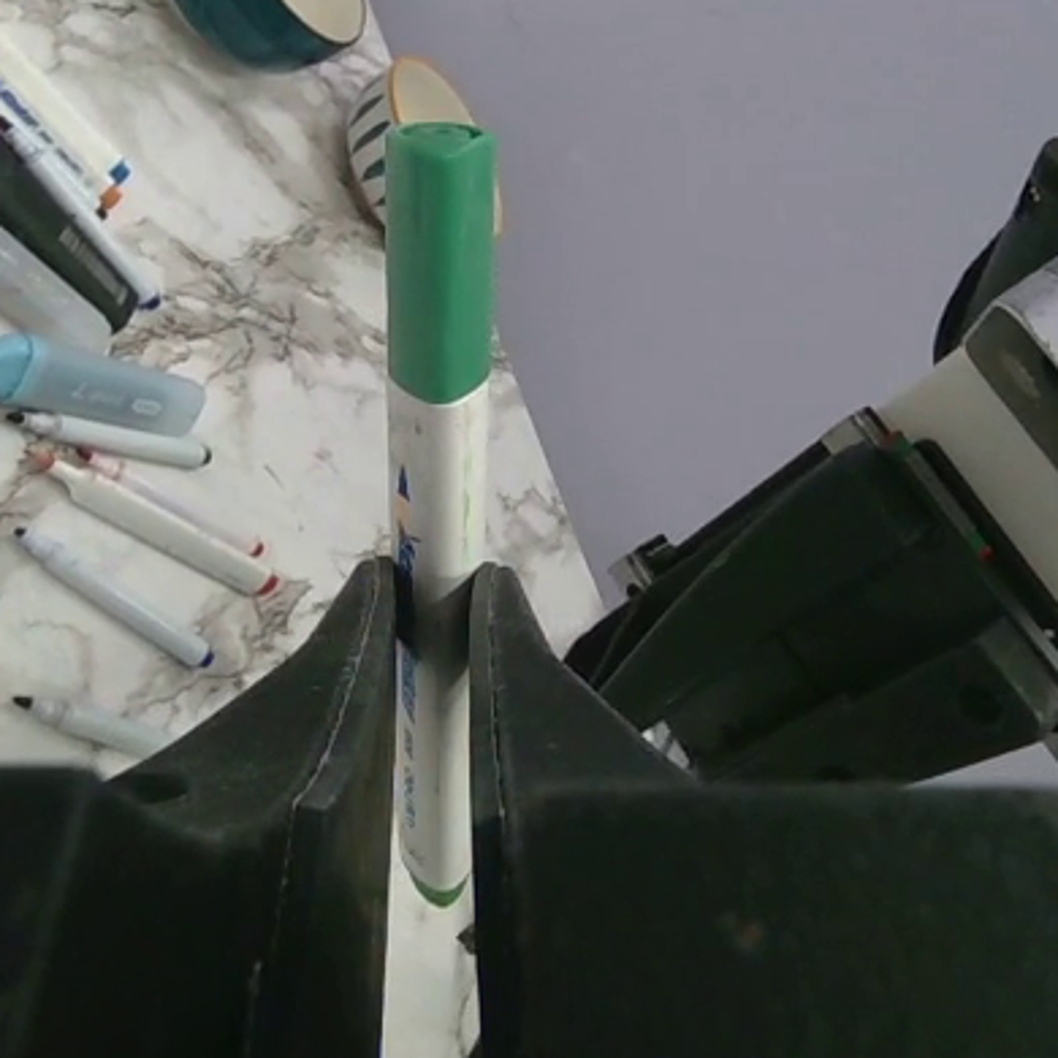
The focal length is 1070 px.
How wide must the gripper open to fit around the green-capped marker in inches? 0.5 inches.
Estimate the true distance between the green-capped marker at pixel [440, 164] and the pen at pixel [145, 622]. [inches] 11.1 inches.
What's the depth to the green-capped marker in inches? 4.4 inches.
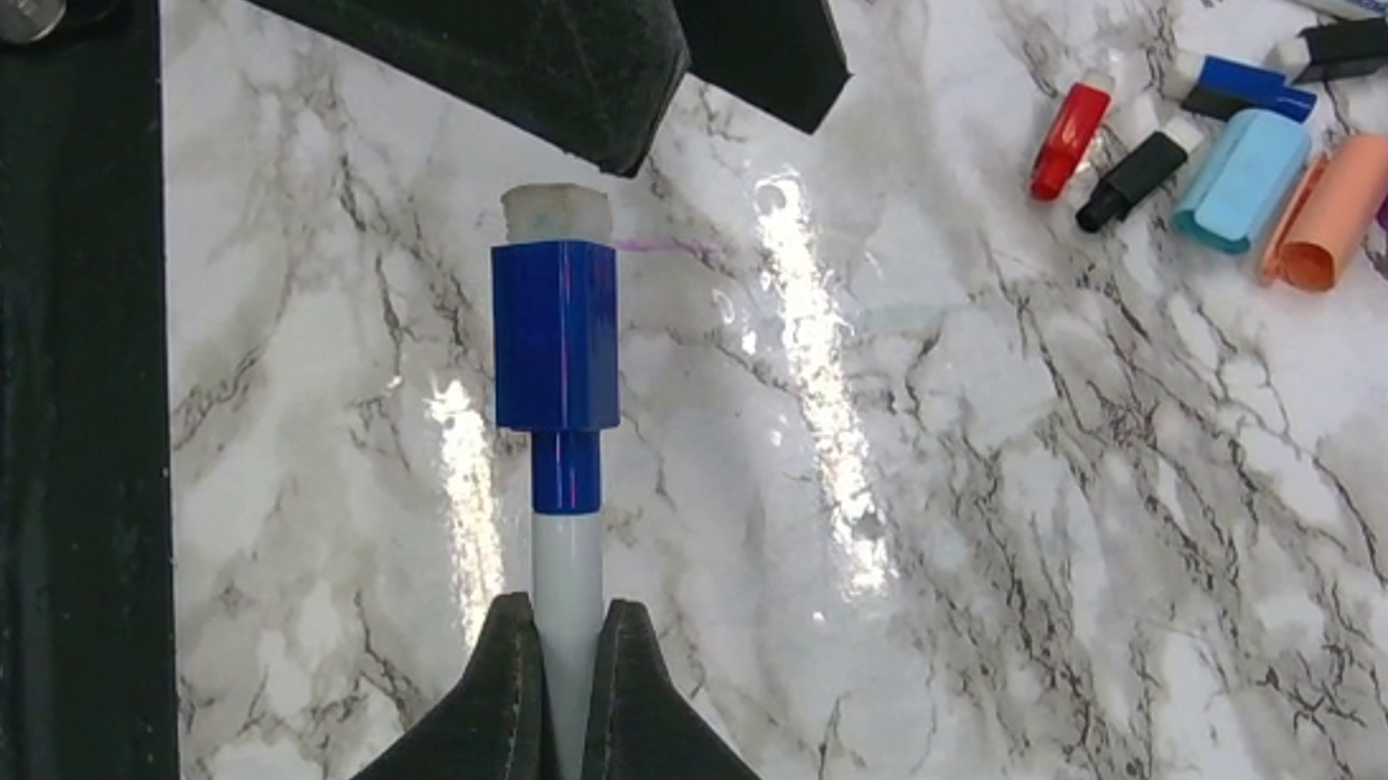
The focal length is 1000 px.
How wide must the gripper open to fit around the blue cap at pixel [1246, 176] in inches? 0.9 inches.
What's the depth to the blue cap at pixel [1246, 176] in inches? 10.9 inches.
